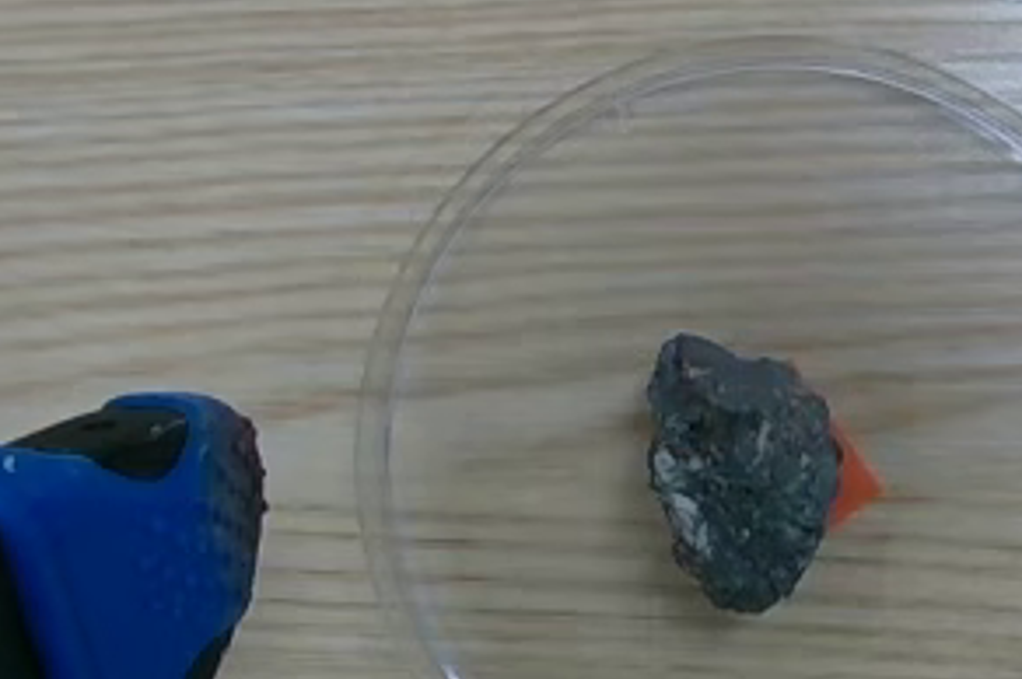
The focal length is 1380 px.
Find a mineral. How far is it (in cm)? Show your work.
Position in the image: (740, 474)
Edge pixels: (743, 358), (743, 610)
Apparent size = 610 - 358 = 252 px
Physical size ≈ 2.7 cm
Distance = focal length × physical size / apparent size = 1380 × 2.7 / 252 = 14.8 cm
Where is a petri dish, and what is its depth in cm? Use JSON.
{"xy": [551, 306], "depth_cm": 15.9}
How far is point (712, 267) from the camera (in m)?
0.157
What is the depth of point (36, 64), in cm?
16.3
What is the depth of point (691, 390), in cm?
14.3
